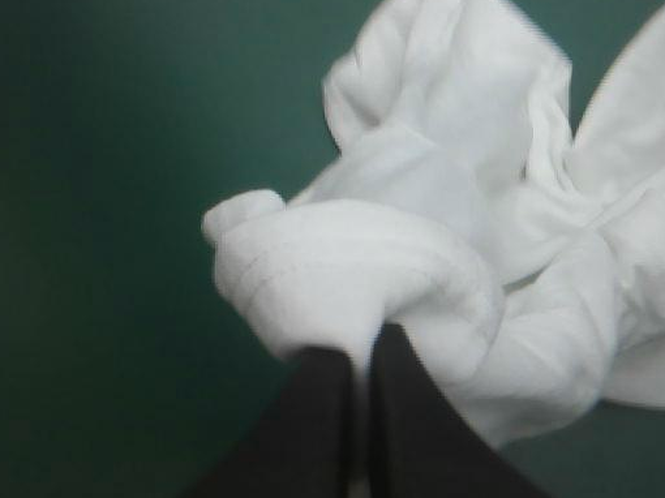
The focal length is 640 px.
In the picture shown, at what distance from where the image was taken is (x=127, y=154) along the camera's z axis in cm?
43.7

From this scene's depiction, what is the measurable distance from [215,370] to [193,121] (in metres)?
0.164

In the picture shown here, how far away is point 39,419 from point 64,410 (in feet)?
0.050

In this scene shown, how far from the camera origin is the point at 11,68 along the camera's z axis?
17.98 inches

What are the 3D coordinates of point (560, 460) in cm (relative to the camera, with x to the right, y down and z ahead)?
(12.8, 11.9, 37.2)

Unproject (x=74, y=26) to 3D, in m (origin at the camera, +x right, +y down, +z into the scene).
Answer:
(-0.182, -0.158, 0.456)

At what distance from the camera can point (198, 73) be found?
1.444 feet

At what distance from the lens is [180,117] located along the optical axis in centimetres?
43.6

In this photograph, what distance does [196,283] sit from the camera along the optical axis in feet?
1.366

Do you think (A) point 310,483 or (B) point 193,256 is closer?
(A) point 310,483

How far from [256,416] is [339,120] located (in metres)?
0.189

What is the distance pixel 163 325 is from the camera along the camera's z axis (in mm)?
414

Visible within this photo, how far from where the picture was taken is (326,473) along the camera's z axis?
0.242ft

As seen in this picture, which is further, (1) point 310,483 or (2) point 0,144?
(2) point 0,144

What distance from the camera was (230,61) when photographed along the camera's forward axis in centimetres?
43.9

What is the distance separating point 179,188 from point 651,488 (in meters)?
0.332

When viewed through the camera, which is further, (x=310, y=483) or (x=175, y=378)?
(x=175, y=378)
